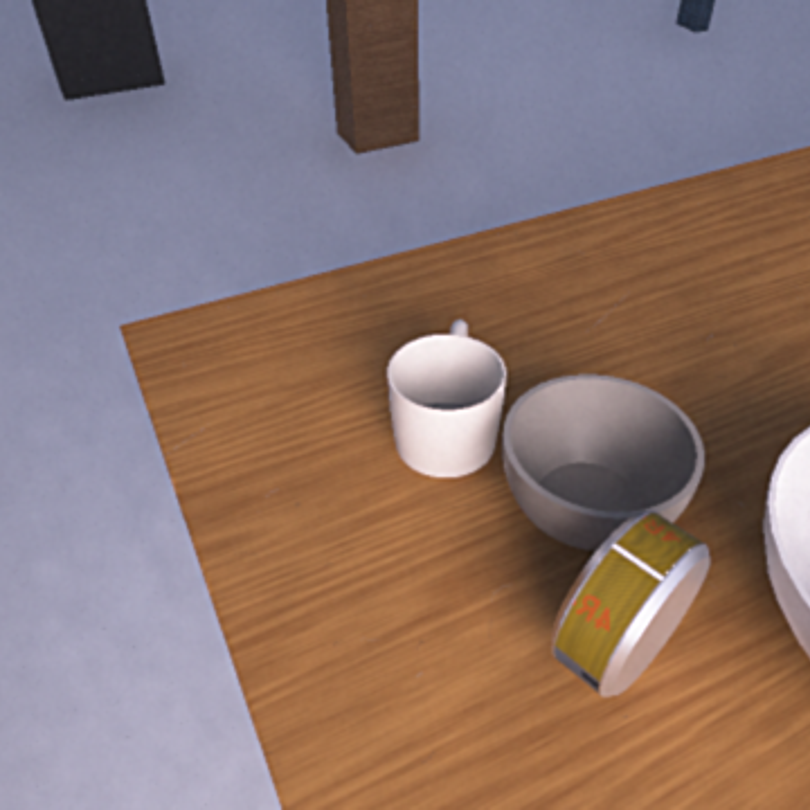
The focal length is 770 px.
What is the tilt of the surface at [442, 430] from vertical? 2 degrees
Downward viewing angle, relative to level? 43 degrees
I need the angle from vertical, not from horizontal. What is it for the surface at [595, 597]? 47 degrees
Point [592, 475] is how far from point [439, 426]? 10.3 cm
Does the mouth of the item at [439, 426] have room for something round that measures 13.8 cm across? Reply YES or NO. NO
